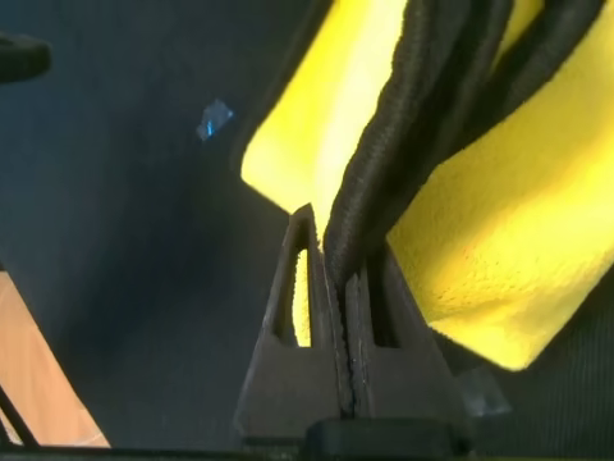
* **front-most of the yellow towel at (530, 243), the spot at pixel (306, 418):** The spot at pixel (306, 418).
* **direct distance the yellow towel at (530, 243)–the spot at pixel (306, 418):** 4.4 in.
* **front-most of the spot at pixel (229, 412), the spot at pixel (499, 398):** The spot at pixel (499, 398).
